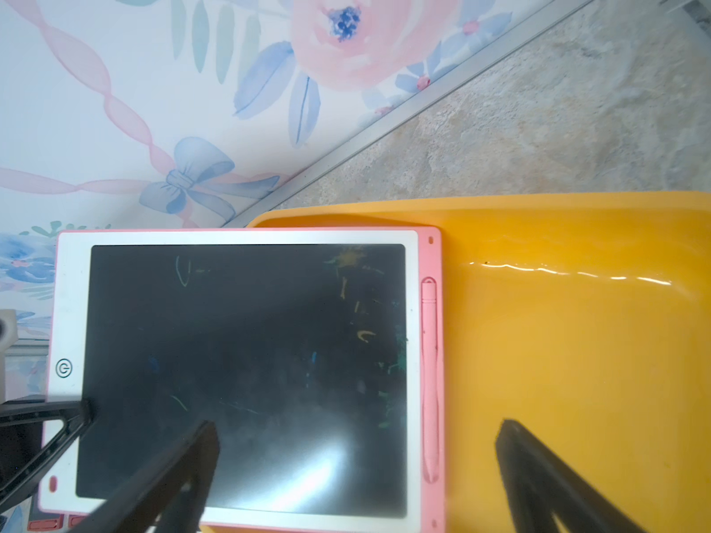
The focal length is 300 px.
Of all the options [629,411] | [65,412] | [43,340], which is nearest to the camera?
[629,411]

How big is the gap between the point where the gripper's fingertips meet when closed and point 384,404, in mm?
98

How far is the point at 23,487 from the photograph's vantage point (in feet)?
0.646

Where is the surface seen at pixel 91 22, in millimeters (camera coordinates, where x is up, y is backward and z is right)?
(172, -231, -199)

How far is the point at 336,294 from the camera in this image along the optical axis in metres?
0.194

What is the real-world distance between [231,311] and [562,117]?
27.6 centimetres

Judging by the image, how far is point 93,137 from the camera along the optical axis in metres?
0.309

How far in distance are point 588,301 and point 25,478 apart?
0.378m

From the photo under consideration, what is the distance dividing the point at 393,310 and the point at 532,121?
0.605 feet

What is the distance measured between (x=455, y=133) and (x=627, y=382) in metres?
0.213

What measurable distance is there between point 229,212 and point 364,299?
0.322 m

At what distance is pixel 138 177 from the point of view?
361mm

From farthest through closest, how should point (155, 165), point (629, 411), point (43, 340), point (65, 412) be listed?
point (43, 340)
point (155, 165)
point (65, 412)
point (629, 411)

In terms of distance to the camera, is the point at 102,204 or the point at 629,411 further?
the point at 102,204

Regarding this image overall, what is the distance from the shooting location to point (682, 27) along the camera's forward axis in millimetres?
201

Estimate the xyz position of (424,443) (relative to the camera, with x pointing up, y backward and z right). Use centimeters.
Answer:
(-10.0, -18.1, 4.2)

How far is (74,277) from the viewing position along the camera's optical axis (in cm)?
20.8

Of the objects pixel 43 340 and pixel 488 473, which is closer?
pixel 488 473

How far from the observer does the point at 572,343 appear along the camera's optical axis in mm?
191

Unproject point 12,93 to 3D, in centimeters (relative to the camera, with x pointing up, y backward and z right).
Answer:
(13.9, -26.4, -29.5)

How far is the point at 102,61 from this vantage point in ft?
0.830

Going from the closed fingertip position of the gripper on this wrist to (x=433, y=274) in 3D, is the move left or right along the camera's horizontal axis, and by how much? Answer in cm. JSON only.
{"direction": "right", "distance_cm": 4.6}

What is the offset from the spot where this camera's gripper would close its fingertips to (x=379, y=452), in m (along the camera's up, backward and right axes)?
(-0.057, -0.090, 0.012)

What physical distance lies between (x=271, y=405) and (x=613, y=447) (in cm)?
20.7

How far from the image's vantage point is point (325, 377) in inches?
7.55

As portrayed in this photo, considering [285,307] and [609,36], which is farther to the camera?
[609,36]

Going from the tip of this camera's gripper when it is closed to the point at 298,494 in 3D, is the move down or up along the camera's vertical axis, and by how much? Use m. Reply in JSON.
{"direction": "down", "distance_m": 0.083}
